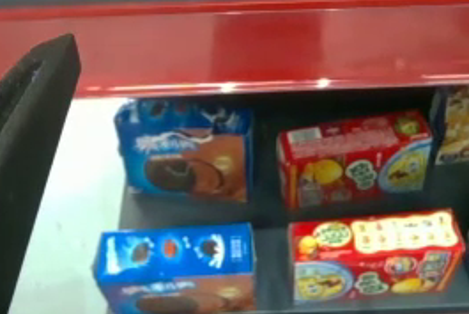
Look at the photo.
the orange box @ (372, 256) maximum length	13.7 cm
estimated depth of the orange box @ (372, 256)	45.8 cm
